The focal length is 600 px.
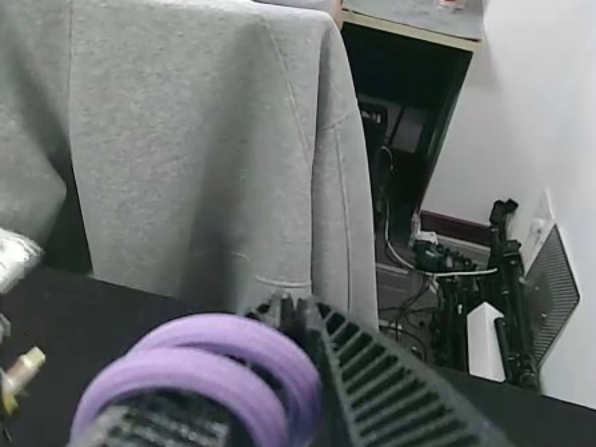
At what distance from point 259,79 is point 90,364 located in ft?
1.030

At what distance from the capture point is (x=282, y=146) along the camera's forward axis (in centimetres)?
64.9

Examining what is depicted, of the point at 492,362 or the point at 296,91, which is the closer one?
the point at 296,91

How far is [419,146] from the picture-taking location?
5.829ft

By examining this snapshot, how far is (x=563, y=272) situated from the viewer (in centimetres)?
129.2

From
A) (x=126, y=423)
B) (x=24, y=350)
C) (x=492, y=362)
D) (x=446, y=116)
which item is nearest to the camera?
(x=126, y=423)

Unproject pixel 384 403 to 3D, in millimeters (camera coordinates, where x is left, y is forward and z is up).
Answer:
(-13, 93, -28)

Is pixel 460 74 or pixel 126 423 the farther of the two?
pixel 460 74

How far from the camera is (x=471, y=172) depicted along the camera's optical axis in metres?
1.786

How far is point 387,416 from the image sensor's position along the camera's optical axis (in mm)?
92

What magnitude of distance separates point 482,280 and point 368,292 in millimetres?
842

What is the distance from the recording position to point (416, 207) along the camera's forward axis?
6.000 feet

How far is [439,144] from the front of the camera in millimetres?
1733

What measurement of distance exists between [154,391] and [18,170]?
2.080ft

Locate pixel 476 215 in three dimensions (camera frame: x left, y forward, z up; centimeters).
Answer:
(-55.1, 182.9, 2.4)

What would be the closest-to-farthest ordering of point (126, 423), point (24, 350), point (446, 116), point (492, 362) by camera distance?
point (126, 423)
point (24, 350)
point (492, 362)
point (446, 116)

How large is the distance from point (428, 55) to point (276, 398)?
1643 millimetres

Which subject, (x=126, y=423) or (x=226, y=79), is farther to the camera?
(x=226, y=79)

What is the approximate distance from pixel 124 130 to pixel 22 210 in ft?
0.511

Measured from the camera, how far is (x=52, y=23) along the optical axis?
59.2cm

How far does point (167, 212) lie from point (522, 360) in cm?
88.0

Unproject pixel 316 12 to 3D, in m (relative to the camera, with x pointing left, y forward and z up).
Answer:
(-0.019, 0.602, 0.213)

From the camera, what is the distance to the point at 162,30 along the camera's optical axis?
586 mm
